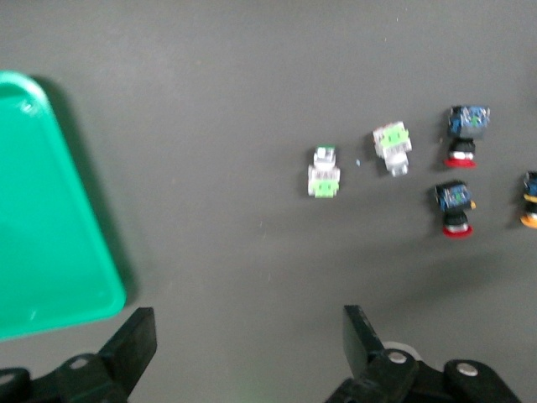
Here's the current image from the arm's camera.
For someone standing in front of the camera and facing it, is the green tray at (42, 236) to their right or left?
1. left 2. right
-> 2. right
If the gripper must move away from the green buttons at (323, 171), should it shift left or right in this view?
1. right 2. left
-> 2. left
